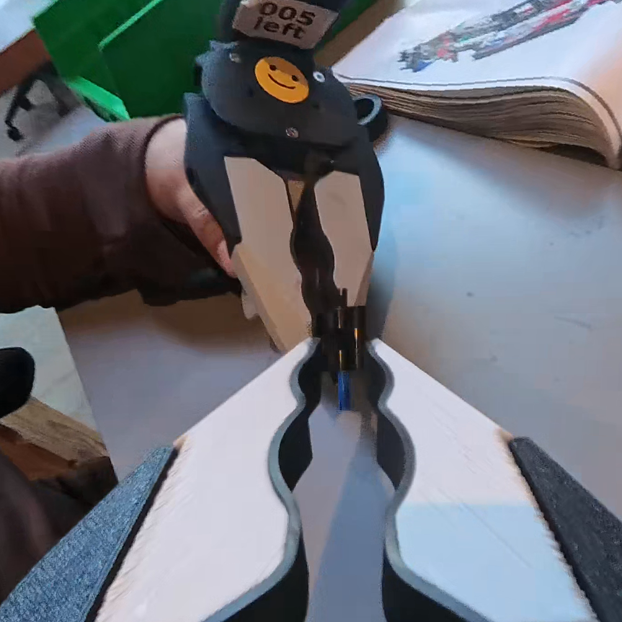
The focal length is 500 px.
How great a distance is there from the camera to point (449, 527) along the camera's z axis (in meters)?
0.072

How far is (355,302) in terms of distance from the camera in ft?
0.715

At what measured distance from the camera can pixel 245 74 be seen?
24.9 centimetres

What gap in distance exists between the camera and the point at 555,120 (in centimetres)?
28.0

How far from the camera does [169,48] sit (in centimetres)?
42.5

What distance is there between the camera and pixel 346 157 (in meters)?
0.255

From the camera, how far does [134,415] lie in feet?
1.003

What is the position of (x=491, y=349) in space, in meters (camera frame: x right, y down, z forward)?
(0.087, 0.021, 0.232)

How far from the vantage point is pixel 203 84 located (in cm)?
24.1

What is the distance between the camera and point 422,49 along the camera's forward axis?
15.68 inches
